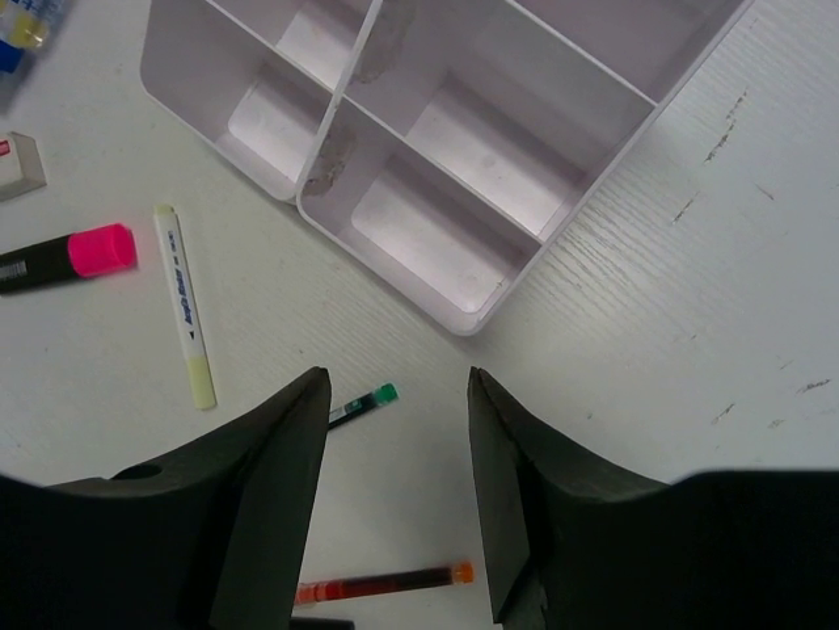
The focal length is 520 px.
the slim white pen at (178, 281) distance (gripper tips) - 8.2 inches.
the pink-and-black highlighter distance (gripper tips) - 9.5 inches.
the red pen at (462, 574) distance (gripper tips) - 7.3 inches.
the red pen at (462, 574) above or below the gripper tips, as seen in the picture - Below.
